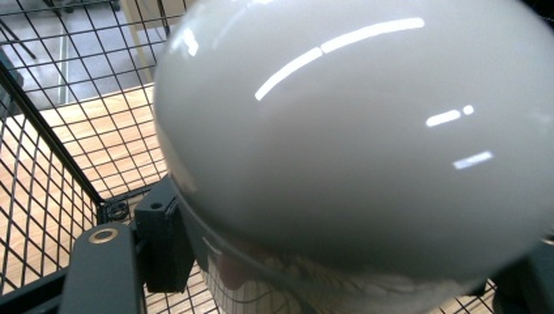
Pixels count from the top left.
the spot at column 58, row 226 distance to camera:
21.3 centimetres
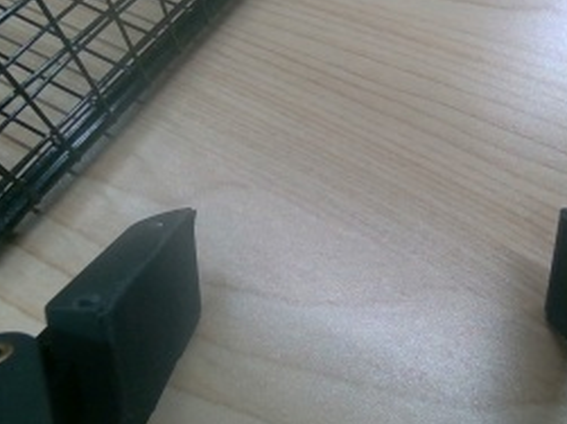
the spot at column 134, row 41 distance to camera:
14.8 centimetres
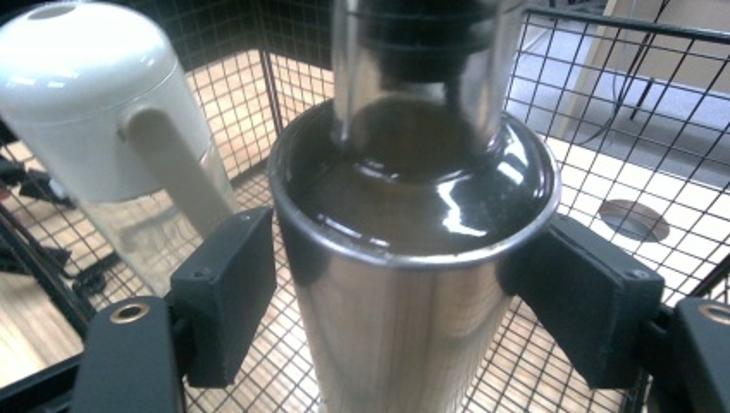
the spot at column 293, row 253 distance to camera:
6.8 centimetres
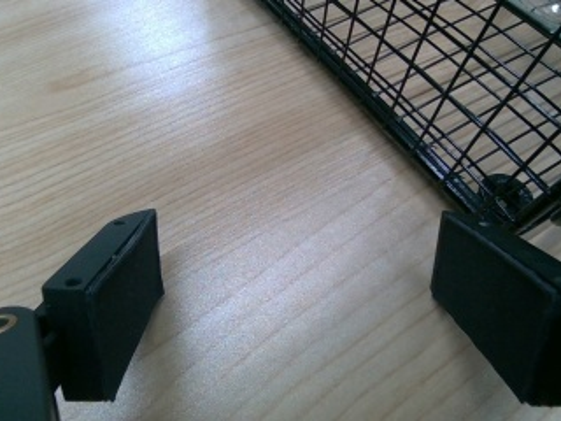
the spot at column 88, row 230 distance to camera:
11.0 centimetres
